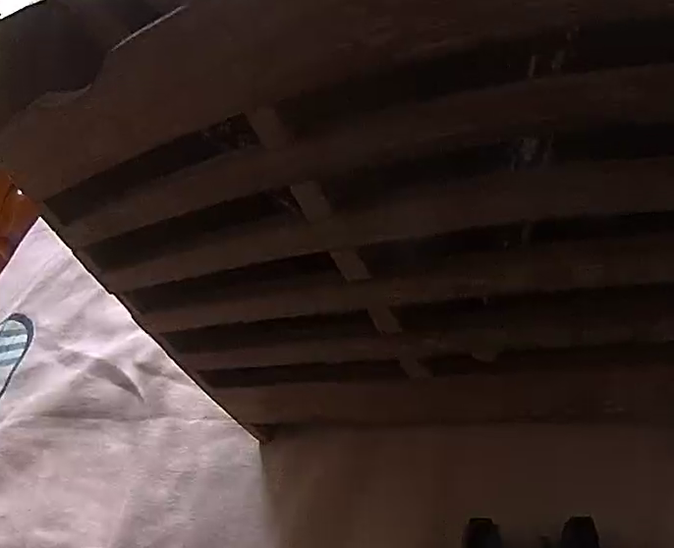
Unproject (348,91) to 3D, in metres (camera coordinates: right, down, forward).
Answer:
(0.000, -0.026, 0.084)

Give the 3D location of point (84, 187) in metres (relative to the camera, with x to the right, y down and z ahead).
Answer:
(-0.054, -0.019, 0.118)

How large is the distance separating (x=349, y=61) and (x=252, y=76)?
0.051ft

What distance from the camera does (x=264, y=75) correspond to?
8.6 centimetres

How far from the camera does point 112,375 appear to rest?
0.796ft

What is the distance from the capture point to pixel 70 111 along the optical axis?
104 millimetres

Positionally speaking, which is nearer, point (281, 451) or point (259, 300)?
point (259, 300)

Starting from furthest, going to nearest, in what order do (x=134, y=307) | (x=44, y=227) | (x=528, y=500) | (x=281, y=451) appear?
(x=44, y=227)
(x=281, y=451)
(x=134, y=307)
(x=528, y=500)

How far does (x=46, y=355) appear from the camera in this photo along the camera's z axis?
0.296 m

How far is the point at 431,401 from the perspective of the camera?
0.447 ft

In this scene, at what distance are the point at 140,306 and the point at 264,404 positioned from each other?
4.4 centimetres

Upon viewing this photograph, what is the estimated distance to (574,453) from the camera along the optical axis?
123 millimetres

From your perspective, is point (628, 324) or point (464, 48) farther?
point (628, 324)

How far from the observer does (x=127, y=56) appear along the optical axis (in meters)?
0.091

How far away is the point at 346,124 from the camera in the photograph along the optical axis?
3.50 inches

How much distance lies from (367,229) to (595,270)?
1.52 inches

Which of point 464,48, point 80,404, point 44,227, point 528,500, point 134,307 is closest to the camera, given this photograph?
point 464,48

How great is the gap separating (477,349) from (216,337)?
6.4 centimetres

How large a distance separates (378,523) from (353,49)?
0.105 meters

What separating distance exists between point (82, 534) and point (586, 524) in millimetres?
168

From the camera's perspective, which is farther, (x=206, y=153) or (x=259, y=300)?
(x=259, y=300)

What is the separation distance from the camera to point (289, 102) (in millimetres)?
89

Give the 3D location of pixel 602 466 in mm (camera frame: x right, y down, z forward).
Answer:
(57, 42, 117)
